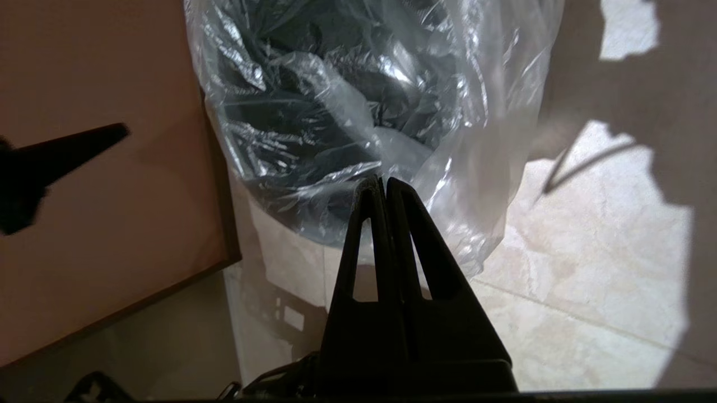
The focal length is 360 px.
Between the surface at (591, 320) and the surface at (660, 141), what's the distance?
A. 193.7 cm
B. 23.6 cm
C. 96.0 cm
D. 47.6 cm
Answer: B.
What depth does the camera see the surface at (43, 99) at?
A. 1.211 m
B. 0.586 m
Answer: B.
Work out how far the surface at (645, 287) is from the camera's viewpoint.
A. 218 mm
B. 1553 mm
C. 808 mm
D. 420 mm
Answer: D.
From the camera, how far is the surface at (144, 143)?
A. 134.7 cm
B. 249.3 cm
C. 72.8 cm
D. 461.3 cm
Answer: C.
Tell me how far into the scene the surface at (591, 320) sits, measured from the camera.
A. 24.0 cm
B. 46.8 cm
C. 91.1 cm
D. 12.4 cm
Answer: B.
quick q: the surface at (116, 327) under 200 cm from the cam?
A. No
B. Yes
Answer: B.
